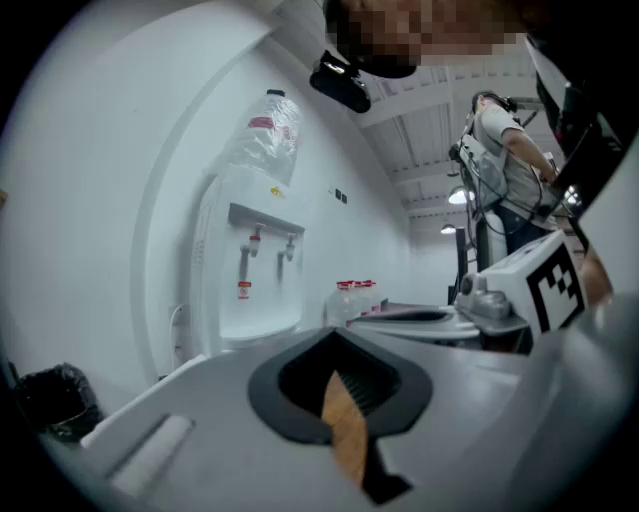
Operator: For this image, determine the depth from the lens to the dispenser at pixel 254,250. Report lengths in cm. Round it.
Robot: 32 cm
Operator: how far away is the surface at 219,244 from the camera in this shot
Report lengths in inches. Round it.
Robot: 11 in
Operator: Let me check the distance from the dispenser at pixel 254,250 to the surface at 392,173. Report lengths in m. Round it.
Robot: 3.56 m
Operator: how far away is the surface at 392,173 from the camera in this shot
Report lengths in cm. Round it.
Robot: 290 cm
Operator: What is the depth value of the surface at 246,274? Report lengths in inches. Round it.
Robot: 14 in
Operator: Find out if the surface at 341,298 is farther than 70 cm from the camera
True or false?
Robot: true
